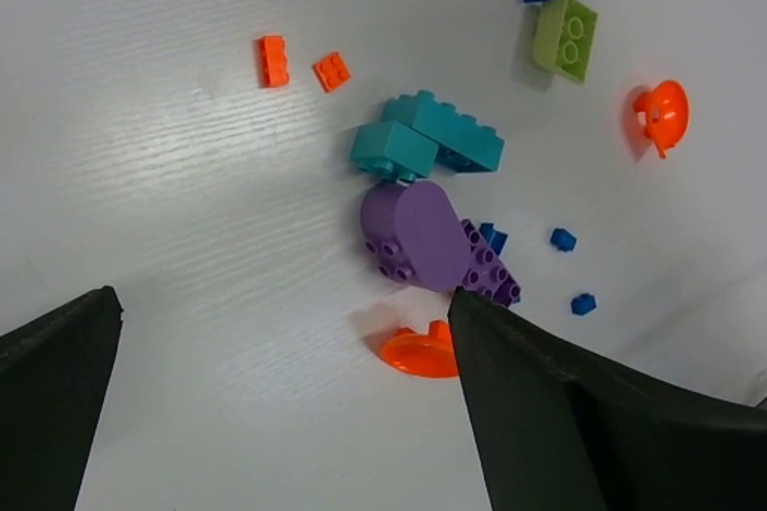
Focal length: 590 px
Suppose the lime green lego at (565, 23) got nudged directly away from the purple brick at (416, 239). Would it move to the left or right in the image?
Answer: right
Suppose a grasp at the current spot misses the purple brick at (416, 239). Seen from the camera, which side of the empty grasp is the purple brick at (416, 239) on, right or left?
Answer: right
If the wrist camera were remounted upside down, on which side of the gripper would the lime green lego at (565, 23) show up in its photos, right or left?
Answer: left
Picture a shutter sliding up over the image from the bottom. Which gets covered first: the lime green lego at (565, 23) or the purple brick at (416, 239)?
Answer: the purple brick
